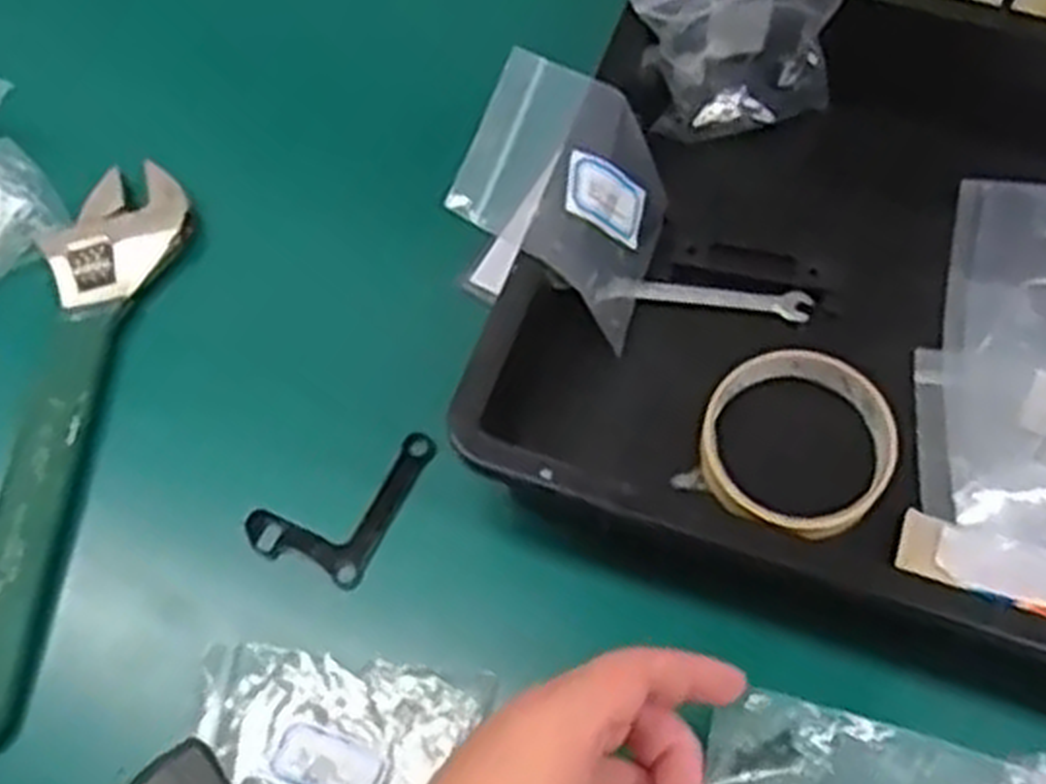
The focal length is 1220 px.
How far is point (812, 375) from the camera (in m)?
0.531
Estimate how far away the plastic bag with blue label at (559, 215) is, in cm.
54.6
